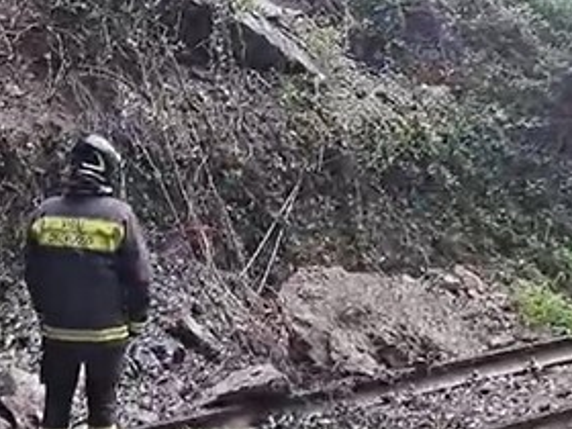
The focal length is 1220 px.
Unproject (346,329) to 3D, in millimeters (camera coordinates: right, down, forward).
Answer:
(509, 979, 10424)

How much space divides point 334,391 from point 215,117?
3.60 m

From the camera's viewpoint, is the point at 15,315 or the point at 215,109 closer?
the point at 15,315

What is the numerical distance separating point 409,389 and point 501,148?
5.59 meters

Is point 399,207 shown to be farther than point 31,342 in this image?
Yes

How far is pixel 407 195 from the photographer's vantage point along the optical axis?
13.3 metres

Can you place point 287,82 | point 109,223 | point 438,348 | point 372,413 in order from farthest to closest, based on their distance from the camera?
1. point 287,82
2. point 438,348
3. point 372,413
4. point 109,223

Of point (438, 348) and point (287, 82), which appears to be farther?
point (287, 82)

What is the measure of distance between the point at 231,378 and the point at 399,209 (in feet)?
15.2

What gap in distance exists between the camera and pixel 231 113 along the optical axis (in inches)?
471

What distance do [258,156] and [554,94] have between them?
199 inches

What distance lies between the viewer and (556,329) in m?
12.1

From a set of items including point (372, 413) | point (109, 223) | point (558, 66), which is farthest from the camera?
point (558, 66)

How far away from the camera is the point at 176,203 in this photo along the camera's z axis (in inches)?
433

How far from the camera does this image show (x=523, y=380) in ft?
33.4

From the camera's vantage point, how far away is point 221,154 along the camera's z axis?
459 inches

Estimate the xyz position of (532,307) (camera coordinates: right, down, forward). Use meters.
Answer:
(2.45, 0.92, 12.34)

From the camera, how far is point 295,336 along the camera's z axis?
10.0 meters

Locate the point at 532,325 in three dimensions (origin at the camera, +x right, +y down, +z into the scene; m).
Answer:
(2.41, 1.09, 12.13)

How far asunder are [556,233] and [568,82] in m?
2.26

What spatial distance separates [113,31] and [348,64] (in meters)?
3.79

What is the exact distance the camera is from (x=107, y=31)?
1129 centimetres

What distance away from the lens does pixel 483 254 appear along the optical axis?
1341 cm
